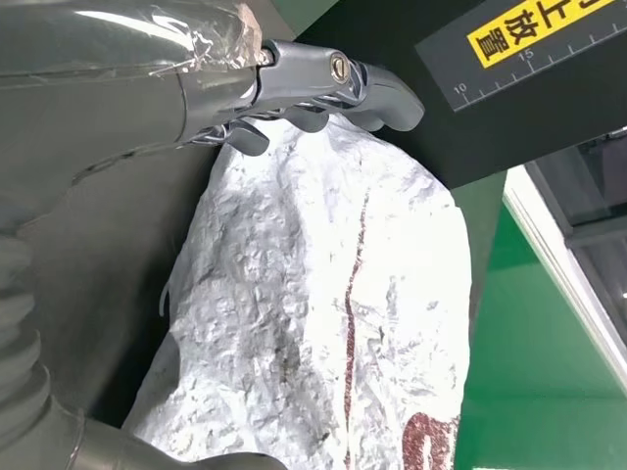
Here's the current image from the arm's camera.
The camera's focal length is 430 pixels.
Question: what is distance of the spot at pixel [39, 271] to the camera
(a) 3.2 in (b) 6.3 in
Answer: b

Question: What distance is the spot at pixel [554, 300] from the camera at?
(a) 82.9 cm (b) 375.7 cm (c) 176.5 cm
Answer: a

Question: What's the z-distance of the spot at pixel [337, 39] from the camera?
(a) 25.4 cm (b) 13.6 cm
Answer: a

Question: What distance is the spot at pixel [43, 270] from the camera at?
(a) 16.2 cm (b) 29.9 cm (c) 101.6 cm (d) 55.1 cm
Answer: a

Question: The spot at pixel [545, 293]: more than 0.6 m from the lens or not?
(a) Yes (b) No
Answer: a

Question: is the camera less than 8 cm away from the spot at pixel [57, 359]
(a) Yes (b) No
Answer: b

